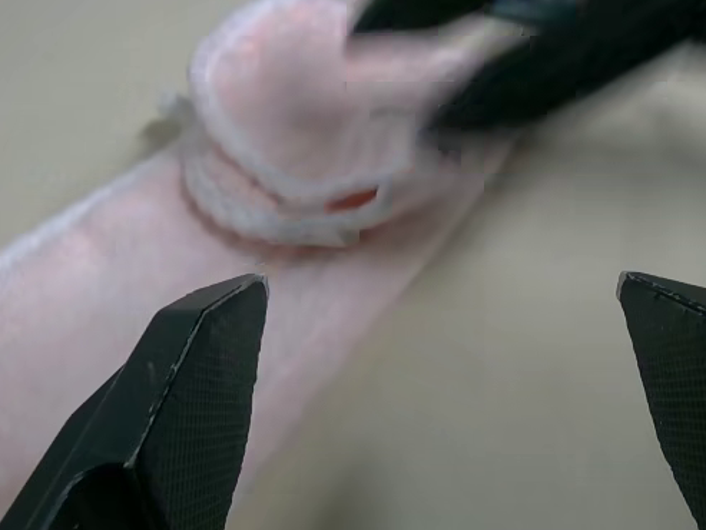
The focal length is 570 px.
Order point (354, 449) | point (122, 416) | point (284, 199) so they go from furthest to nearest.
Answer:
point (284, 199)
point (354, 449)
point (122, 416)

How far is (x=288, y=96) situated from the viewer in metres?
0.237

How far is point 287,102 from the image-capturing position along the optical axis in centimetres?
23.6

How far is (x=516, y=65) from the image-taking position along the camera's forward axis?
5.10 inches

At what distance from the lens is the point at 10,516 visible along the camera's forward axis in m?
0.056

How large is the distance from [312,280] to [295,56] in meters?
0.109

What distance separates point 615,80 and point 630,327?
6.7cm

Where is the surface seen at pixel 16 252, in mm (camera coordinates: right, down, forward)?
(-111, -4, 194)

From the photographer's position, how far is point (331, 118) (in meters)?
0.237

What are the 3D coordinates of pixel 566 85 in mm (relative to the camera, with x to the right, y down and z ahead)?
(51, -43, 129)

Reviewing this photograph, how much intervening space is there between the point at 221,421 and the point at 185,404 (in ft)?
0.037

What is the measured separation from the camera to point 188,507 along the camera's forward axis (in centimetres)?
6.8

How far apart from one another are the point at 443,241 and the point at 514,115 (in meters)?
0.074

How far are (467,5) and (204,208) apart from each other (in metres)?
0.116

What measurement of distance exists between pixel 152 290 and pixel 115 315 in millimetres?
14

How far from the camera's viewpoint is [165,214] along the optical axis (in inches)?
8.27

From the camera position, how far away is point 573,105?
0.435ft

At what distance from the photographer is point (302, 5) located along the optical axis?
243 millimetres

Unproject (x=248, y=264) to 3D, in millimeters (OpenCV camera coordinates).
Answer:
(-35, 0, 192)

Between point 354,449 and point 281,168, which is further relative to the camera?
point 281,168

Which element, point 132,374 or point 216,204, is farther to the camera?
point 216,204

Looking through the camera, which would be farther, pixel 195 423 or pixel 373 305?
pixel 373 305

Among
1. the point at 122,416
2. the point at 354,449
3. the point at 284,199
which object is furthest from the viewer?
the point at 284,199
